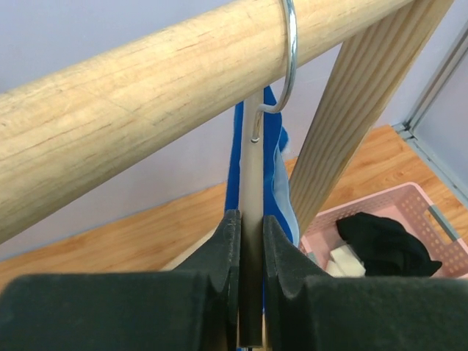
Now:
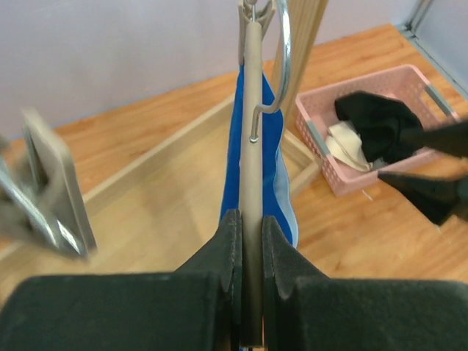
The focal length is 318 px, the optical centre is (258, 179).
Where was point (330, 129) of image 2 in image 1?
[332, 253]
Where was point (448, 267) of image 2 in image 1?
out of view
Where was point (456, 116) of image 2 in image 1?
[461, 241]
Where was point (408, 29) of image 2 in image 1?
[407, 129]
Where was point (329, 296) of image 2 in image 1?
on the gripper
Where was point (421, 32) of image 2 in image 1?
[419, 132]
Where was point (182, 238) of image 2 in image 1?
out of view
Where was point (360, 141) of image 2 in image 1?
[363, 269]
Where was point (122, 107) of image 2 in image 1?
[115, 222]
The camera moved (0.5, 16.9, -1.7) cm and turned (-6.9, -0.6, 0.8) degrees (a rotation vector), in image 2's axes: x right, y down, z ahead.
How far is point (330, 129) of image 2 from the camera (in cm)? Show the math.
Match in image 1: (332, 253)
Lens distortion: small
With the camera's turn undone = (332, 253) rotated by (6.9, 0.6, -0.8) degrees = (335, 213)
Disparity in y = 213 - 129 = 84 px
Pixels from centre = 213 - 179 = 34 px
Depth = (focal length · move down - pixels from centre · move ahead) / disparity = (318 · 16.9 - 34 · (-1.7)) / 84 = (5374.2 - (-57.8)) / 84 = 5432 / 84 = 64.7 cm
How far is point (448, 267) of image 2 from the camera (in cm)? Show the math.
Match in image 1: out of view, so can't triangulate
Depth ≈ 56.6 cm
